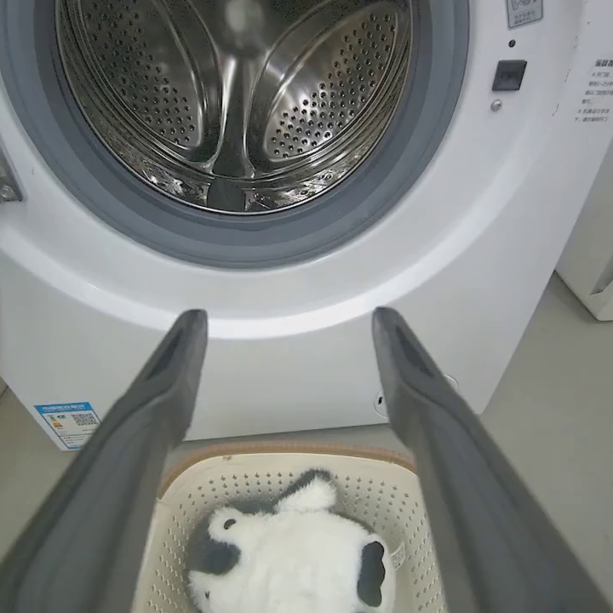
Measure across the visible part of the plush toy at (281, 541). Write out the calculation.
Actual size ~ 20.6 cm
Opposite edges: (189, 541), (383, 541)
Size in the image = 383 - 189 = 194 px
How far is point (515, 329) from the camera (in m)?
0.486
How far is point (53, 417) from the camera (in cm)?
53.1
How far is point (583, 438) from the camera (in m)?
0.604
